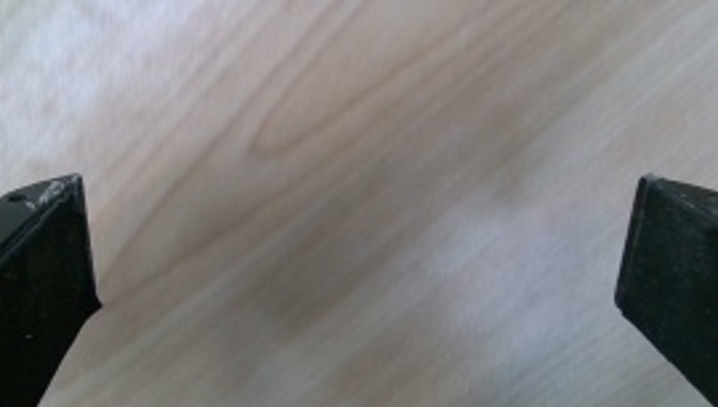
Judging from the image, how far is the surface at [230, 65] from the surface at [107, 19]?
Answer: About 2.5 centimetres
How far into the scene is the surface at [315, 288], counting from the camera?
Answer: About 12.4 centimetres
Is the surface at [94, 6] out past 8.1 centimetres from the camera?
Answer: Yes
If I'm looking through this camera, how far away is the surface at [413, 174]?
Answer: About 12.0 centimetres
